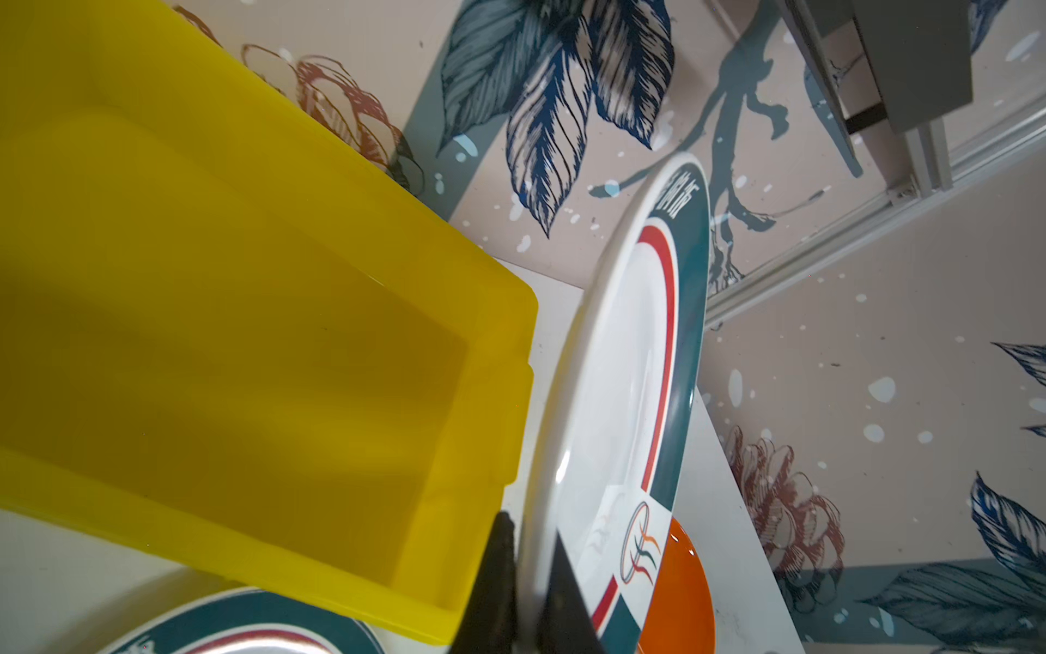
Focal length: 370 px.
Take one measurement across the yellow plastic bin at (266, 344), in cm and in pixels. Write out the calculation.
Real span: about 26.8 cm
Edge pixels: (158, 554), (299, 110)
Apparent span = sqrt((299 - 158)^2 + (554 - 110)^2) = 466 px
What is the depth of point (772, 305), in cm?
67.8
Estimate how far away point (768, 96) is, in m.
0.404
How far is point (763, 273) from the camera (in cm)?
68.0
